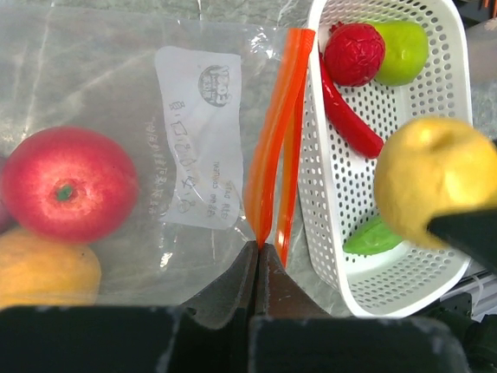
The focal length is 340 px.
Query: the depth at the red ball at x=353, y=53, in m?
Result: Approximately 0.349m.
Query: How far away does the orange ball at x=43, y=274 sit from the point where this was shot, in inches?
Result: Approximately 8.7in.
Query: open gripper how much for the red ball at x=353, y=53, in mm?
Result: Approximately 64mm.
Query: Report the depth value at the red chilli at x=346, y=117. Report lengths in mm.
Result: Approximately 386mm.
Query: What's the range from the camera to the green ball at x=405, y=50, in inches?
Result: Approximately 15.0in.
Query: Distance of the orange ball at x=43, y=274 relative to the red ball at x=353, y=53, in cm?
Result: Approximately 33.6cm.
